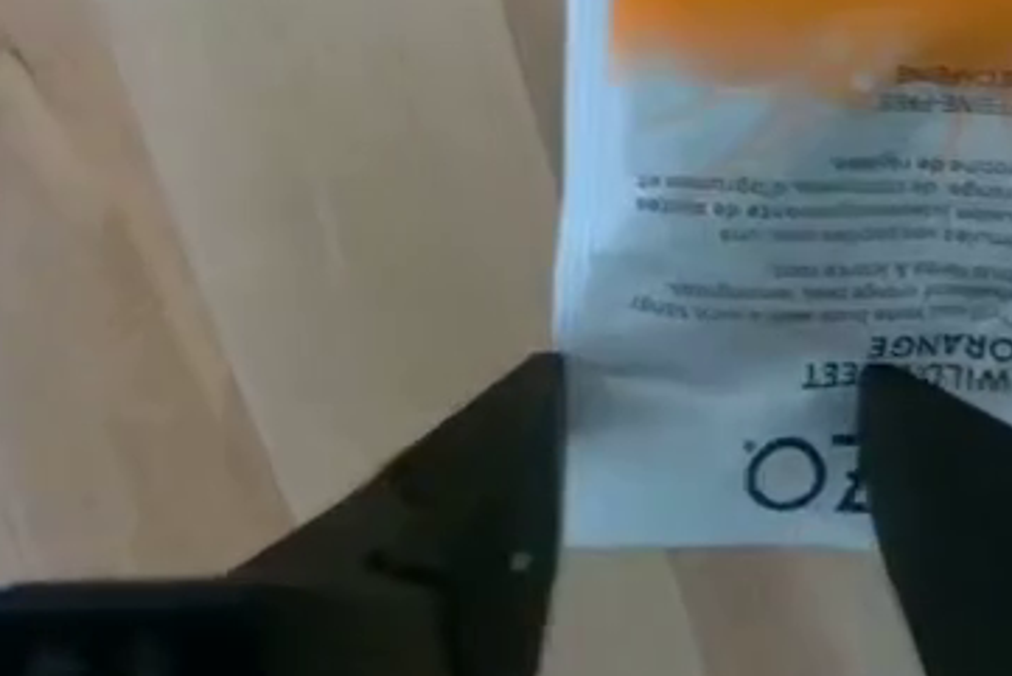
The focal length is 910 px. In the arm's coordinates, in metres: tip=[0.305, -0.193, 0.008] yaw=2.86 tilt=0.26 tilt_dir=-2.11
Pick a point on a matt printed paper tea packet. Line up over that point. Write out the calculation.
Matt printed paper tea packet: at (856, 192)
Spot straight below the gripper: (722, 399)
Error right in the image ≈ 0.013 m
Error up in the image ≈ 0.026 m
Image right, in the arm's axes = (cos(yaw), sin(yaw)) = (cos(2.86), sin(2.86)) = (-0.961, 0.278)
Image up, in the arm's axes = (-sin(yaw), cos(yaw)) = (-0.278, -0.961)
Move = error right · image right + error up · image up = 0.013 · (-0.961, 0.278) + 0.026 · (-0.278, -0.961) = (-0.020, -0.021) m
New position = tip + move = (0.305, -0.193) + (-0.020, -0.021) = (0.285, -0.214) m
Distance to move = √((-0.020)² + (-0.021)²) = 0.029 m
Lined up before moving (within 0.02 m)? 0.029 ≥ 0.02, so no
